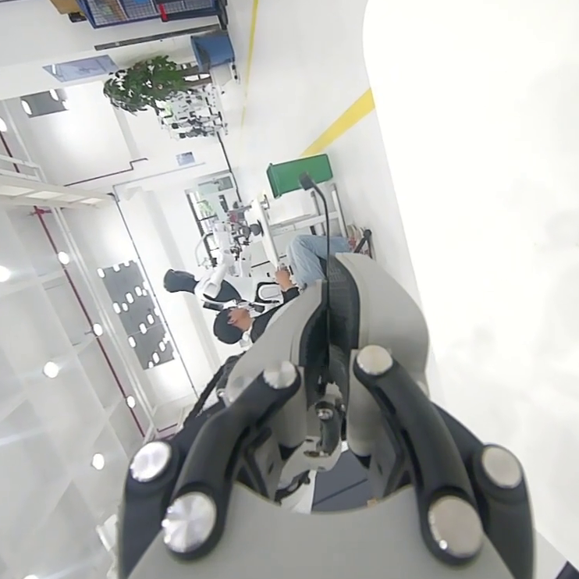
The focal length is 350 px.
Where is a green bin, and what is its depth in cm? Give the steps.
Location: (283, 175)
Edges: (269, 182), (328, 162)
Size in pixels = sqrt((328 - 269)^2 + (182 - 162)^2) = 62 px
True size: about 47.2 cm
Depth = focal length * true size / size in pixels = 350 * 47.2 / 62 = 266.5 cm
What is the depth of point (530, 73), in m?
0.224
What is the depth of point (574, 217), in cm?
22.5
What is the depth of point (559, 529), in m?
0.340
